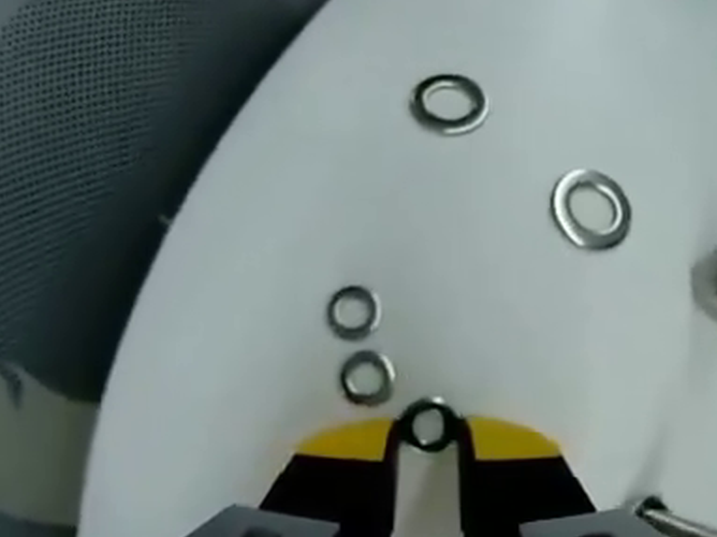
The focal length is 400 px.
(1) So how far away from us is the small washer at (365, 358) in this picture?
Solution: 0.132 m
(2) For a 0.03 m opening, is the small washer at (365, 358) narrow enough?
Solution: Yep
